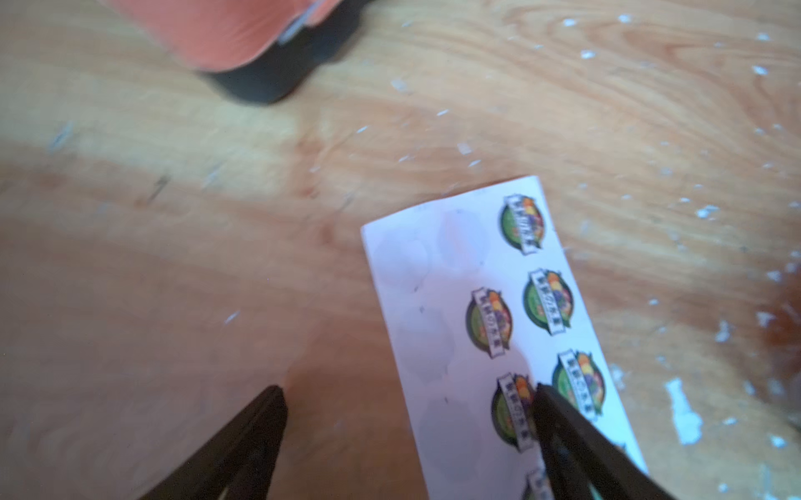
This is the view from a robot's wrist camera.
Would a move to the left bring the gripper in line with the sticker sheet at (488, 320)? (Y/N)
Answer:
N
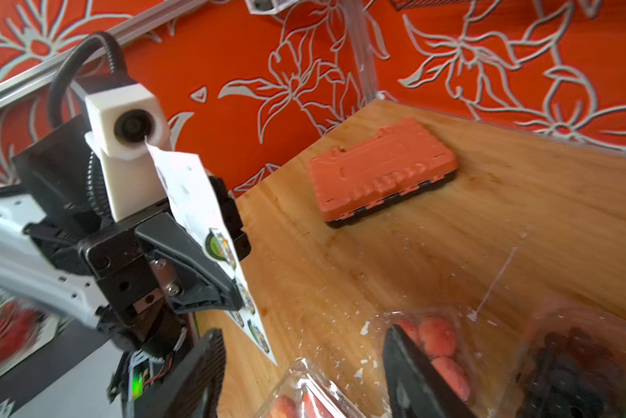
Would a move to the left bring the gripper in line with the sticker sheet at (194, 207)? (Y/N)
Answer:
Y
